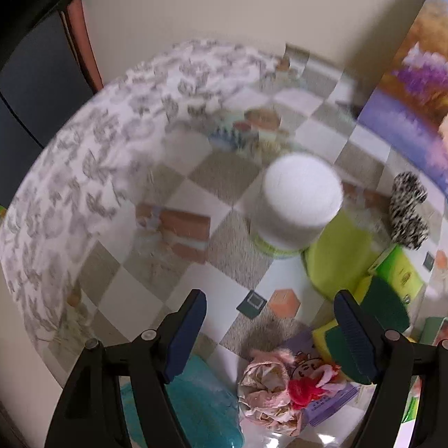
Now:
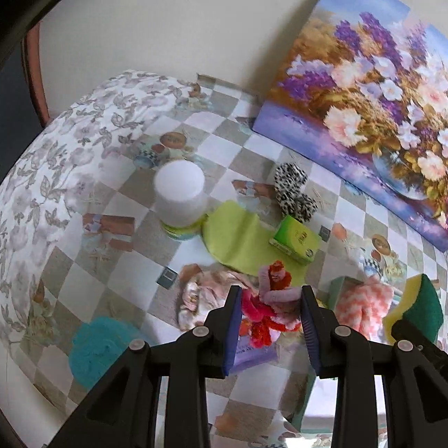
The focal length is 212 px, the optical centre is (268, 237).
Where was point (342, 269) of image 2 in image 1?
[438, 305]
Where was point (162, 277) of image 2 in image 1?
[245, 303]
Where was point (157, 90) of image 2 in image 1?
[234, 59]
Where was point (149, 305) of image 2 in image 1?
[224, 336]
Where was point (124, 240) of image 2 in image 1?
[193, 246]
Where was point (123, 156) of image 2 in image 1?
[194, 132]
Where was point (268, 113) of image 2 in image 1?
[378, 104]
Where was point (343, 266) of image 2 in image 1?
[439, 301]
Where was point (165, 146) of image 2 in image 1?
[252, 124]
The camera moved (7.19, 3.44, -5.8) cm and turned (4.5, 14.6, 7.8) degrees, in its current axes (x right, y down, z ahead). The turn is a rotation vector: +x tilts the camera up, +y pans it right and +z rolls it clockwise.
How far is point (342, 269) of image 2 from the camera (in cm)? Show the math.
Match in image 1: (438, 305)
Lens distortion: too large to triangulate
Estimated depth ≈ 32.5 cm
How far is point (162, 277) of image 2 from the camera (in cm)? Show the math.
Match in image 1: (245, 303)
Lens distortion: too large to triangulate
Estimated depth ≈ 23.9 cm
